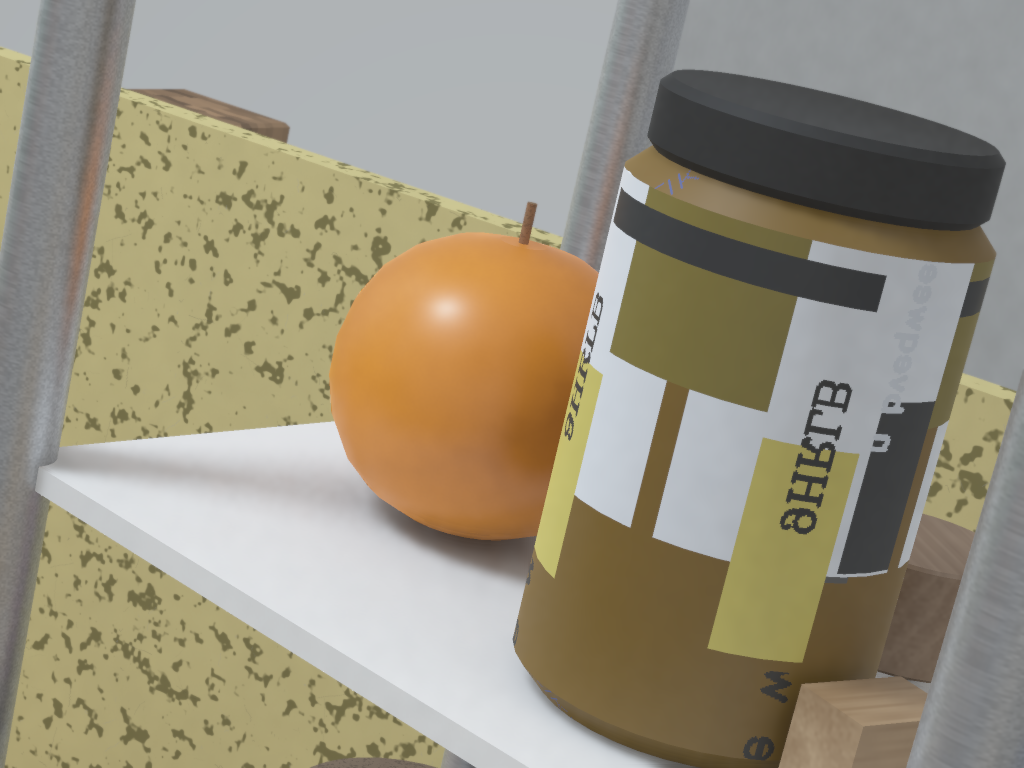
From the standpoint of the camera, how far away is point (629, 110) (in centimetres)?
64.2

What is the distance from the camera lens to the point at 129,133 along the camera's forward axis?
1.01 metres

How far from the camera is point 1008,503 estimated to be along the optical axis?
33.3 centimetres

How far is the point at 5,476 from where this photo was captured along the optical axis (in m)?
0.51

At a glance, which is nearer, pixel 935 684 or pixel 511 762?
pixel 935 684

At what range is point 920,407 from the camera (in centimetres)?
41.8

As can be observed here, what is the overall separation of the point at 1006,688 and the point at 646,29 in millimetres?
338

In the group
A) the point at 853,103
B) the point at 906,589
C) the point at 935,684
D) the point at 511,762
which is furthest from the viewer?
the point at 906,589

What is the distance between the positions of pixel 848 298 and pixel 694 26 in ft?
16.15

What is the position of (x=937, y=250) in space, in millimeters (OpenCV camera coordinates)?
(81, -25, 407)

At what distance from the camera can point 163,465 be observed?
0.54m

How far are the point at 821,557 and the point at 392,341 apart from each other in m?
0.13

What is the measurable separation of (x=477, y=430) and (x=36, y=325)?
0.11 metres

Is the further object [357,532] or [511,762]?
[357,532]

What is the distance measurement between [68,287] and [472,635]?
0.13 metres

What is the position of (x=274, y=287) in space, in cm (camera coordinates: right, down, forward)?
(-10.8, -4.4, 98.1)

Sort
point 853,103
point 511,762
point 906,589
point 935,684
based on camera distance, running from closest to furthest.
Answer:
point 935,684, point 511,762, point 853,103, point 906,589

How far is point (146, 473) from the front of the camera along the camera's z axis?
529 millimetres

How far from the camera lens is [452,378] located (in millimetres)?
496

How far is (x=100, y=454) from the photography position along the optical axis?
1.754 feet

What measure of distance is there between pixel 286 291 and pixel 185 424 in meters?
0.09

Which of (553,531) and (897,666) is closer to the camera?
(553,531)

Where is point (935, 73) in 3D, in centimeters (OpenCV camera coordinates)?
(85.4, -62.6, 432.9)
